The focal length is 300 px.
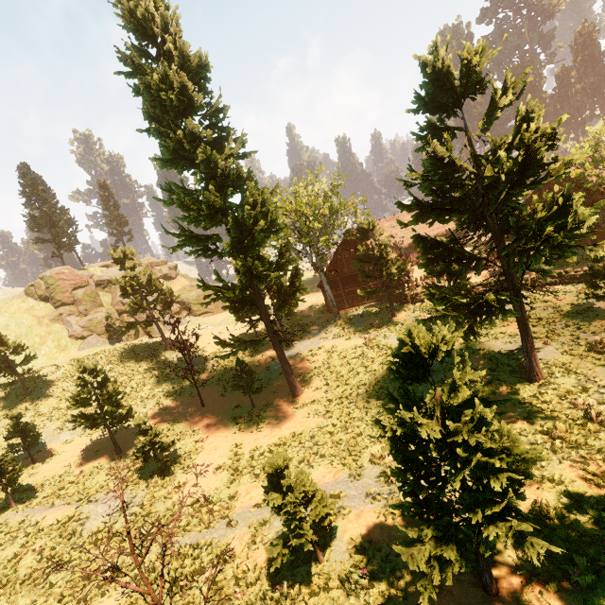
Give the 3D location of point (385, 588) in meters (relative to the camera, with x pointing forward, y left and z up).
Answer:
(7.36, -2.01, -6.96)

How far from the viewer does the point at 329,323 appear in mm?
30203

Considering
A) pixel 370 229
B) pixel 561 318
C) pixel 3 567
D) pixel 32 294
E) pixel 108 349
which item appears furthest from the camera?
pixel 32 294

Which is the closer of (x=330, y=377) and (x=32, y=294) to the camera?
(x=330, y=377)

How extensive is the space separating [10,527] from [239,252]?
16119 millimetres

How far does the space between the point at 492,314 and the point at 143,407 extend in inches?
971

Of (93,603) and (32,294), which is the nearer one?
(93,603)

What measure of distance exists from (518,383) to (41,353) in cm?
4482

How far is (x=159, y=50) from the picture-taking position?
1606cm

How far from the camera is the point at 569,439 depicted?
10016 mm

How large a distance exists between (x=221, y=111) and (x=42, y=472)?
78.7ft

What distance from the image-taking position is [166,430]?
2036cm

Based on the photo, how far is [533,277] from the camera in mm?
23094

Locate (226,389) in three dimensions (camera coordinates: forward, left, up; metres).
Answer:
(24.23, 6.10, -7.01)

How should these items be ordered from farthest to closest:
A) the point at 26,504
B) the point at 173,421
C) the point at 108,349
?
the point at 108,349 > the point at 173,421 > the point at 26,504

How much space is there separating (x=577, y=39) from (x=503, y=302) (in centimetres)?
9699

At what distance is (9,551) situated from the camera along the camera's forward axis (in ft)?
39.3

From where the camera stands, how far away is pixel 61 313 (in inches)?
1465

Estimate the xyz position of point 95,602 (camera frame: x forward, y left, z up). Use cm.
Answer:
(969, 665, -961)

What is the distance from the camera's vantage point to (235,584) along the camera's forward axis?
348 inches

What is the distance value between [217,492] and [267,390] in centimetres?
881

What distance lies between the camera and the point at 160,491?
1526cm

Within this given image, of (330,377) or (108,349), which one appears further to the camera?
(108,349)
